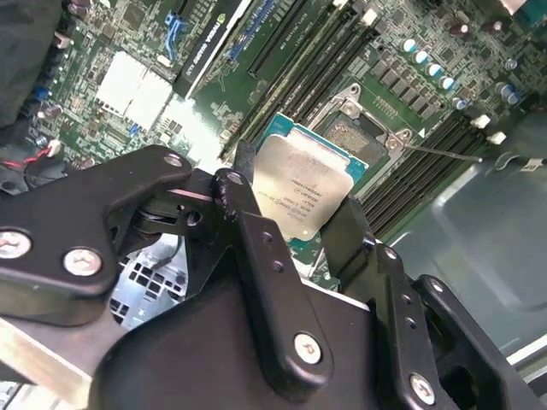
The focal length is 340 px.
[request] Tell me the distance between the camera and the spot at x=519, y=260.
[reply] about 207 mm
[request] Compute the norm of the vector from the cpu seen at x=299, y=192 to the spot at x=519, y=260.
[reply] about 160 mm
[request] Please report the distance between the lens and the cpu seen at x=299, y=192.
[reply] about 144 mm
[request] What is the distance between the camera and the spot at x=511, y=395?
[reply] about 81 mm
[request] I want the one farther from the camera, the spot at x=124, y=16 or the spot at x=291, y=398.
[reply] the spot at x=124, y=16
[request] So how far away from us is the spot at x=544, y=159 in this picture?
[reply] about 229 mm
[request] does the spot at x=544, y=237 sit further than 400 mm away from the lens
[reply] no
